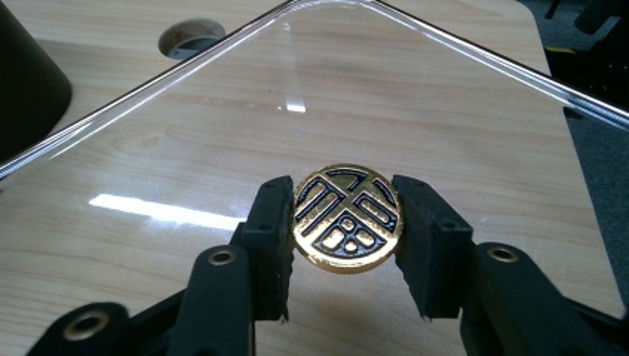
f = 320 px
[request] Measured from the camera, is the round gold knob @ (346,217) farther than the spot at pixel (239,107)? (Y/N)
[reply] N
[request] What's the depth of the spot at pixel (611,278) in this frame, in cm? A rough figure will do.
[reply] 14 cm
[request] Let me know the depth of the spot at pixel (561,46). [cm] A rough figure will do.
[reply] 118 cm
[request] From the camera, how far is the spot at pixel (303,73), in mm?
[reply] 218 mm
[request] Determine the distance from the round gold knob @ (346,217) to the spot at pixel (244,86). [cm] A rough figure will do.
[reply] 15 cm
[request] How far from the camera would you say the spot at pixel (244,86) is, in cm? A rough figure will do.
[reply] 21 cm
